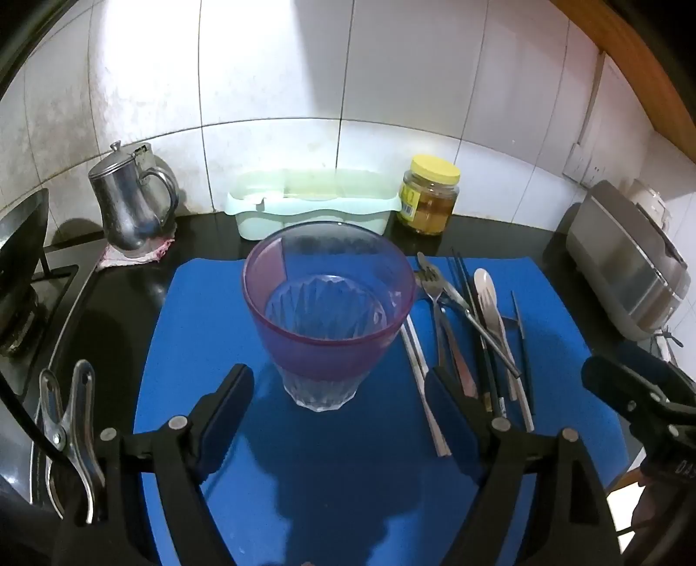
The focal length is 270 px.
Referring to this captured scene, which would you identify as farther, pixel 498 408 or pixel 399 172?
pixel 399 172

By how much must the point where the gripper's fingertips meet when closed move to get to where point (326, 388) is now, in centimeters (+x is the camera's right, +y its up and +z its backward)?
(-0.8, -2.1, -2.4)

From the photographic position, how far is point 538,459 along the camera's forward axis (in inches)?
2.11

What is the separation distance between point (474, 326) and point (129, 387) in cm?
35.8

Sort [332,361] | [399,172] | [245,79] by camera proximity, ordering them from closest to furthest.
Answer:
1. [332,361]
2. [245,79]
3. [399,172]

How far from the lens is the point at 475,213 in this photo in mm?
465

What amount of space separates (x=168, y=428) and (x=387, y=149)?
0.417 metres

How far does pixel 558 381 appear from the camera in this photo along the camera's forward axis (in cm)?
23.2

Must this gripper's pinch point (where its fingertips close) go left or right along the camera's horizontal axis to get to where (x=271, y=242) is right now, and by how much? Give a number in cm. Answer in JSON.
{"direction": "left", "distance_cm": 4.0}

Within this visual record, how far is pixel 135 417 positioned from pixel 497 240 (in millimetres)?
585

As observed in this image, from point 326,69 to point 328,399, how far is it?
0.382 meters

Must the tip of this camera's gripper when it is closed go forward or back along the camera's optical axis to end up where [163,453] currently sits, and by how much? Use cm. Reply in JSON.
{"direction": "back", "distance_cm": 7.7}

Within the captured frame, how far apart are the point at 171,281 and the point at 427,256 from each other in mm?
346

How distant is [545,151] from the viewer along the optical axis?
35.5 centimetres

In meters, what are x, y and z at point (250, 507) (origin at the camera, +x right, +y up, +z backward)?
(-0.067, -0.159, -0.146)

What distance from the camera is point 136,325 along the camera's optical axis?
0.237 meters

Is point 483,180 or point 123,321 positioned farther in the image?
point 483,180

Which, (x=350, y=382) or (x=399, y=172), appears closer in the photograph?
(x=350, y=382)

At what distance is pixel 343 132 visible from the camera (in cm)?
33.3

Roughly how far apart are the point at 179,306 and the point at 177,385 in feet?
0.312

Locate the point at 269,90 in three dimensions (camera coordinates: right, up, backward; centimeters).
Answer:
(-9.4, 27.5, -27.0)

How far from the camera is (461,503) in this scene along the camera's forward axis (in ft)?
0.504

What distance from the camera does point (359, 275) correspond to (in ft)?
0.577

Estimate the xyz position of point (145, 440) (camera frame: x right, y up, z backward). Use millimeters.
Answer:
(-64, -47, -60)

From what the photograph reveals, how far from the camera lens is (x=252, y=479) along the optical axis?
162 mm

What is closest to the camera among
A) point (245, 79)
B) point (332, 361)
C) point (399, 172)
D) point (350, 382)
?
point (332, 361)

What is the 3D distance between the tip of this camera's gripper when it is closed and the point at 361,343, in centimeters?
2.9
